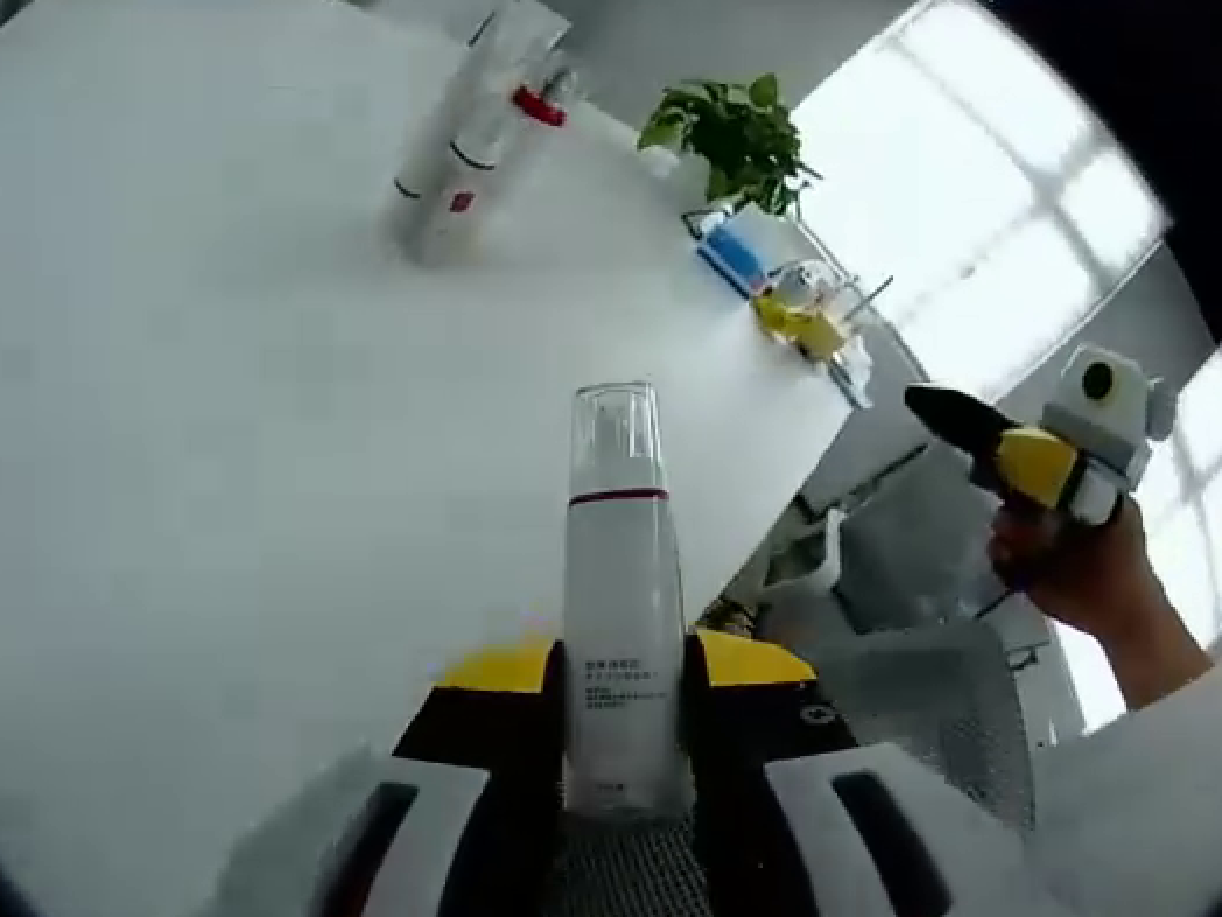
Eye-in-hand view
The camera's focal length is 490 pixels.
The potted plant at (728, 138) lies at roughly 0.93 meters from the camera.
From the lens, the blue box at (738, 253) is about 0.87 meters away.
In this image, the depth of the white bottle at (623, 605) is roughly 0.10 meters.
